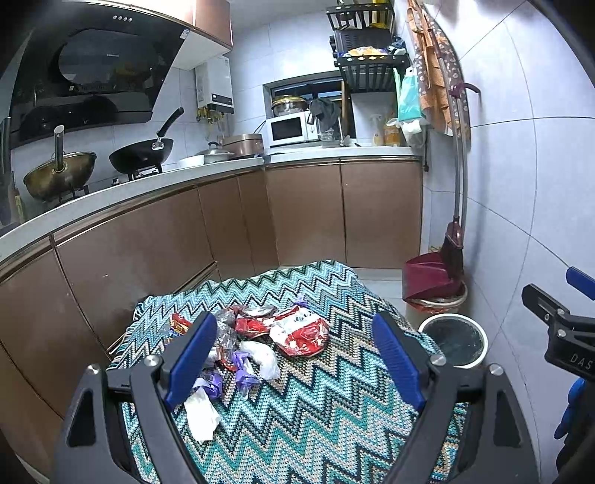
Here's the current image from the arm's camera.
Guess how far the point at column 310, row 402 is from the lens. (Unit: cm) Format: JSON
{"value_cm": 27.0}
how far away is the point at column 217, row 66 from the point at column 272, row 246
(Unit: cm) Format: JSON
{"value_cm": 150.4}
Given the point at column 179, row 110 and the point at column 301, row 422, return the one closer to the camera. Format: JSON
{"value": "point at column 301, row 422"}
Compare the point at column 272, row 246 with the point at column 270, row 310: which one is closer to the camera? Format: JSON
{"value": "point at column 270, row 310"}
